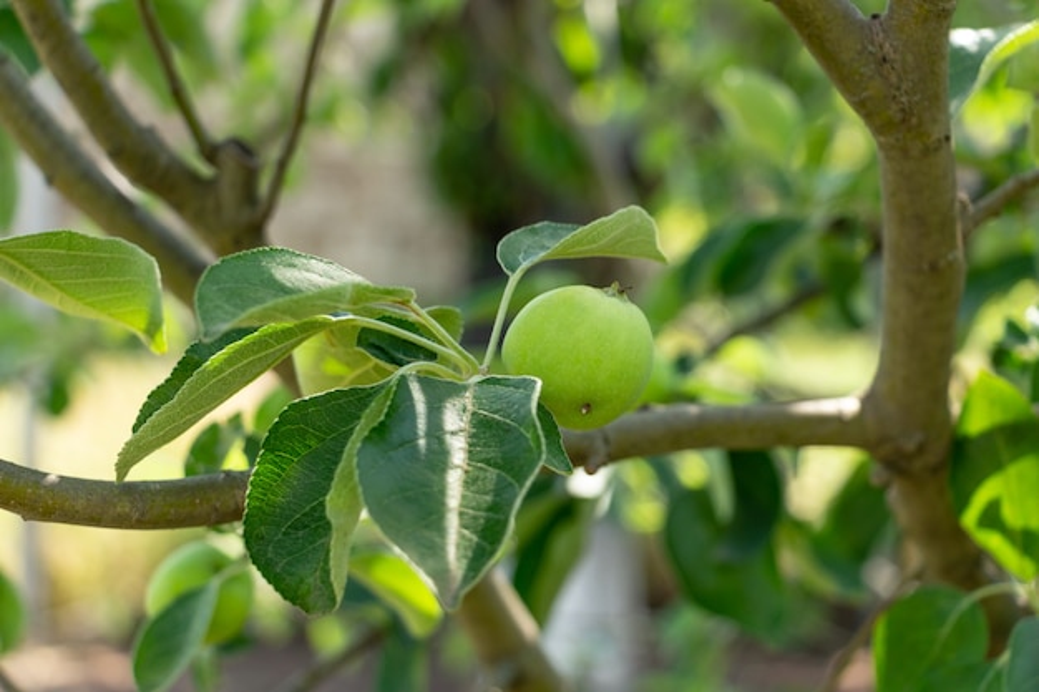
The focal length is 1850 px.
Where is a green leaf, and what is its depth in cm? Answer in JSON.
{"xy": [452, 472], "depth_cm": 53.7}
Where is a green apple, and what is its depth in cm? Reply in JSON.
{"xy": [581, 352], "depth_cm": 60.2}
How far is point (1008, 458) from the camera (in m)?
0.783
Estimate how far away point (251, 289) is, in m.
0.540
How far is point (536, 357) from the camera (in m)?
0.607
